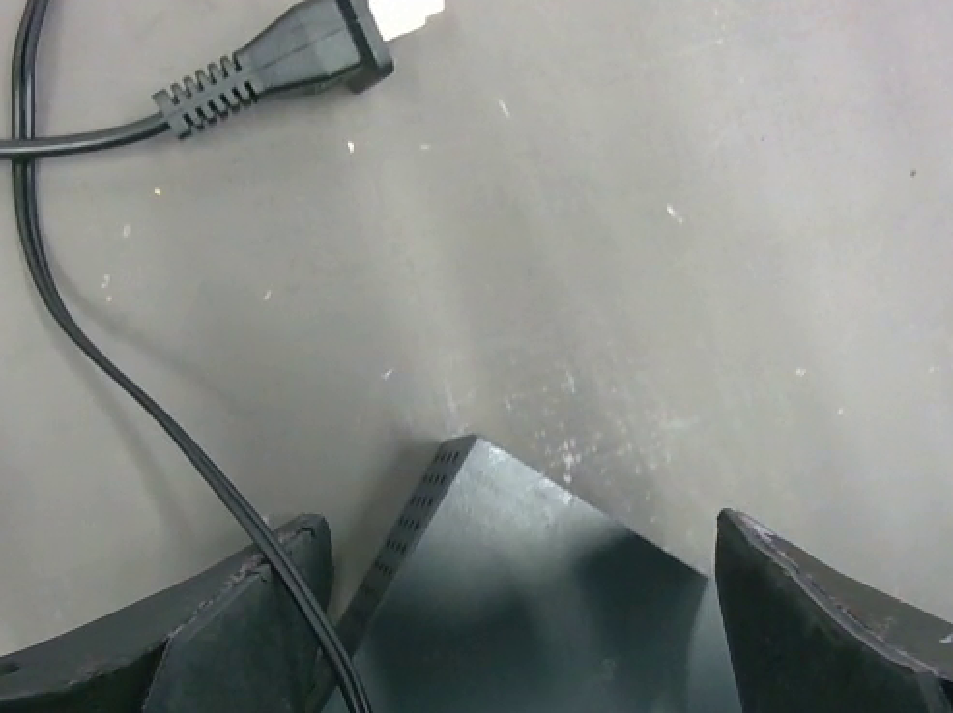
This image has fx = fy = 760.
How far does the hand have to reach forward to get level with the plug?
1. 1.8 cm 2. 1.0 cm 3. 3.3 cm 4. 5.8 cm
4
Is the arm lined up on the plug, give or take 3 cm?
1. Yes 2. No
2
